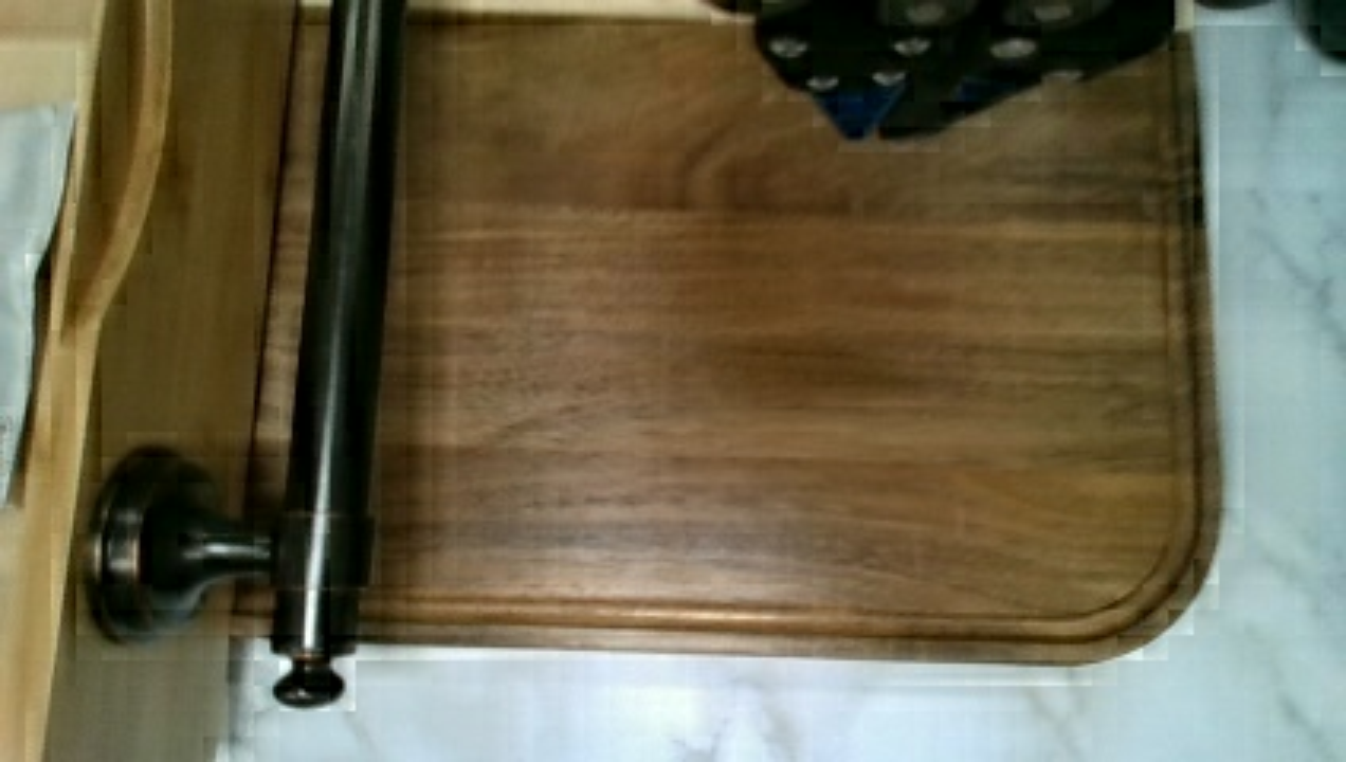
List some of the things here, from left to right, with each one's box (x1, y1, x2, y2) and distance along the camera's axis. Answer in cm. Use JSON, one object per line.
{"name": "white cloth", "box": [0, 105, 73, 505], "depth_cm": 31.3}
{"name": "wooden drawer", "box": [0, 0, 295, 762], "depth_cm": 26.3}
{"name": "dark metal bar handle", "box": [86, 0, 406, 708], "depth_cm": 24.1}
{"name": "wooden cutting board", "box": [251, 22, 1219, 664], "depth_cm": 33.4}

